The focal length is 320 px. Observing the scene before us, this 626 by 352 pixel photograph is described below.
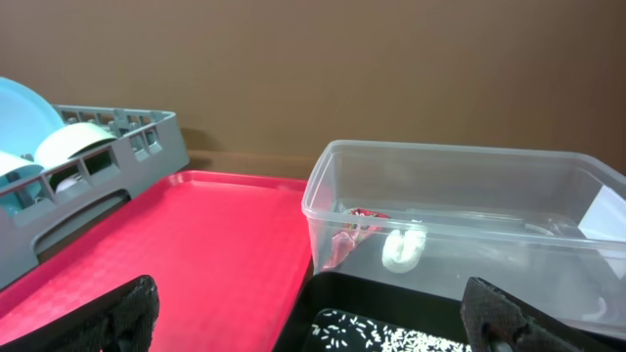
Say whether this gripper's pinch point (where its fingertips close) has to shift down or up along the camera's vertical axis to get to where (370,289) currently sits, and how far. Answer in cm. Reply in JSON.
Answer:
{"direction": "down", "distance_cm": 7.1}

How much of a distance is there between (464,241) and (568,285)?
95mm

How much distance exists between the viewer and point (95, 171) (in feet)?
1.506

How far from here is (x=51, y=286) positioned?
13.79 inches

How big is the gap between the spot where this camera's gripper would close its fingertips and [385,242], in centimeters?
19.6

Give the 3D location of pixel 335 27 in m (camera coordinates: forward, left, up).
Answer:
(0.531, -0.042, 0.247)

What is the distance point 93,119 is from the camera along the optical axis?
2.210 ft

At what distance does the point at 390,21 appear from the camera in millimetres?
507

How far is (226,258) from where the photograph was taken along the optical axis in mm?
381

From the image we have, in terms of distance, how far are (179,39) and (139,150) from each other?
0.232 m

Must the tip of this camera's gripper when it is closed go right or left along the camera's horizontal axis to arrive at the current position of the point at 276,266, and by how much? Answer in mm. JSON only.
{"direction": "left", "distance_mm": 39}

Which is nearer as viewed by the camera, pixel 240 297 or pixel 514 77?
pixel 240 297

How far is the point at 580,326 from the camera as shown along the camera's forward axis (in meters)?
0.273

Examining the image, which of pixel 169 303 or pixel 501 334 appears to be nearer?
pixel 501 334

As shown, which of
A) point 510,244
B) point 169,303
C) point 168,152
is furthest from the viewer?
point 168,152

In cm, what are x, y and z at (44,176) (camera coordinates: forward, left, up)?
(38.6, 32.7, -0.2)

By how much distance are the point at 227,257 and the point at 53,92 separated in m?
0.675

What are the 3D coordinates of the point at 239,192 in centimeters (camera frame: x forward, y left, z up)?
(52.0, 11.6, -2.8)

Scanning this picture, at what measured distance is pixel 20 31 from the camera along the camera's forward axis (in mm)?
677

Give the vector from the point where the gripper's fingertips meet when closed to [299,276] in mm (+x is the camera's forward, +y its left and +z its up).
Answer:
(253, 11, -76)

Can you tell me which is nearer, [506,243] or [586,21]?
[506,243]

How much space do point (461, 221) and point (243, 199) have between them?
320mm

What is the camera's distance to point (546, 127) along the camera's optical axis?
524mm

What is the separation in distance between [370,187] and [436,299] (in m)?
0.200

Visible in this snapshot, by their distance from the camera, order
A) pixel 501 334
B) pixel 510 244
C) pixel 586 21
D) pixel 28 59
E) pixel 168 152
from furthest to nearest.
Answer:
pixel 28 59
pixel 168 152
pixel 586 21
pixel 510 244
pixel 501 334

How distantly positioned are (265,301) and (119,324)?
0.867ft

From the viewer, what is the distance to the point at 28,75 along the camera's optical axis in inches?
28.59
